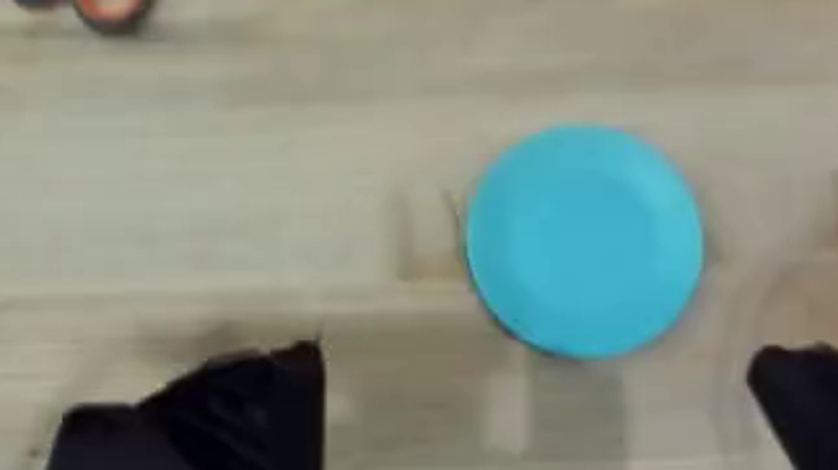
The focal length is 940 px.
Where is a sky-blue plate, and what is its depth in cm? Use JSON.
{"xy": [582, 224], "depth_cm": 46.1}
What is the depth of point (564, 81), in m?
0.474
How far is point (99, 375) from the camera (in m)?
0.451
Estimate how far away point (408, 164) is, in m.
0.467
